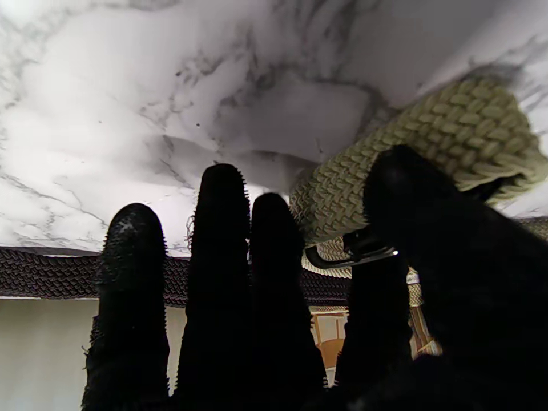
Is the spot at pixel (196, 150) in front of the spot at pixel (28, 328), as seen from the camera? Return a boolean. True
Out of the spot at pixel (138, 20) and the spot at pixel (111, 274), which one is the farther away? The spot at pixel (111, 274).
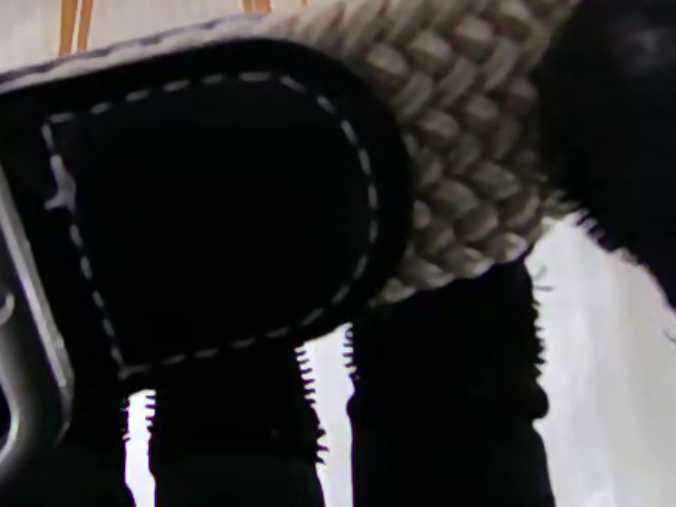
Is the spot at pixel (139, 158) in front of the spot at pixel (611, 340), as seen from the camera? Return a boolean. True
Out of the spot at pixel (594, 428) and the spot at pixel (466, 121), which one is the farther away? The spot at pixel (594, 428).
